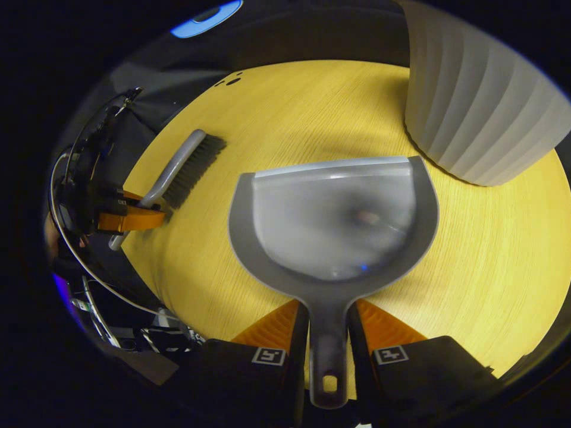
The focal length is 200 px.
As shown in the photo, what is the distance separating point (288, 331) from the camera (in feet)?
0.305

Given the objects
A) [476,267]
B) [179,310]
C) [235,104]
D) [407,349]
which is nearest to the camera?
[407,349]

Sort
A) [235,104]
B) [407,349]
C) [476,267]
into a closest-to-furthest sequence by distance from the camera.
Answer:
[407,349] → [476,267] → [235,104]

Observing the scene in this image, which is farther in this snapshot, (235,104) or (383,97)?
(235,104)

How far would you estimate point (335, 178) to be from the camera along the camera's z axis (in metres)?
0.188

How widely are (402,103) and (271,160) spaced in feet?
0.842

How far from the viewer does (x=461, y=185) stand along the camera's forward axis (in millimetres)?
160

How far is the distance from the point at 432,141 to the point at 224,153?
0.315m

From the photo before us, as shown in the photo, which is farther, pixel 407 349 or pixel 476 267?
pixel 476 267

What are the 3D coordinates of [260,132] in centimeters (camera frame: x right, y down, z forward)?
(-5.0, -15.8, 30.1)

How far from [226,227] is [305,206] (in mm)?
121

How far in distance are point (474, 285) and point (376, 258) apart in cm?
13.7

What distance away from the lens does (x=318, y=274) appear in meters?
0.167

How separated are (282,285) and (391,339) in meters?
0.101

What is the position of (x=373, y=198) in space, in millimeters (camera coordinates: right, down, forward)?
(86, -18, 173)

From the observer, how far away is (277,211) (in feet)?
0.664

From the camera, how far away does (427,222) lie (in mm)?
132

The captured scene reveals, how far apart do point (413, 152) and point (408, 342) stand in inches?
9.75

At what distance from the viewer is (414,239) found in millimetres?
140

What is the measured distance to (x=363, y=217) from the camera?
0.173 m

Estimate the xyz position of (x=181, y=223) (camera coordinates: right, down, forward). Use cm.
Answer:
(-18.1, 1.7, 29.1)

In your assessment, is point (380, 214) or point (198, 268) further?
point (198, 268)

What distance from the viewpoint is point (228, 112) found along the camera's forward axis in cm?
37.7
